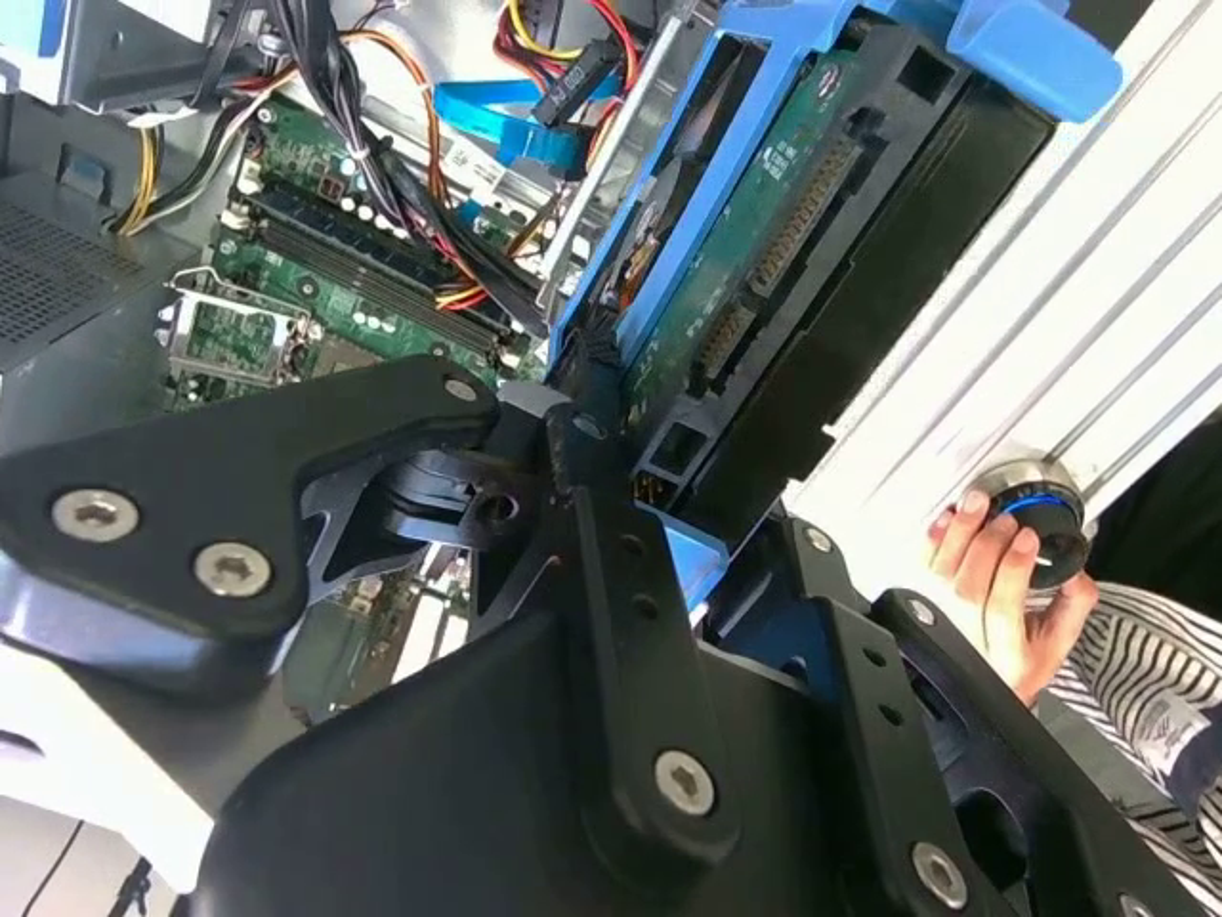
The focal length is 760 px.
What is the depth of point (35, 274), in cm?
32.2
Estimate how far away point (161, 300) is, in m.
0.38
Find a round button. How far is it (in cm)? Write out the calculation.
Location: (1041, 512)
Edges: (1008, 460), (1075, 573)
Size in the image = √((1075 - 1008)² + (573 - 460)²) = 131 px
Real size ≈ 7.6 cm
Distance = focal length × real size / size in the image = 760 × 7.6 / 131 = 44.1 cm
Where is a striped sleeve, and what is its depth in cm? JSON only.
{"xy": [1146, 709], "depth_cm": 65.8}
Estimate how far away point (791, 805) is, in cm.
7.4
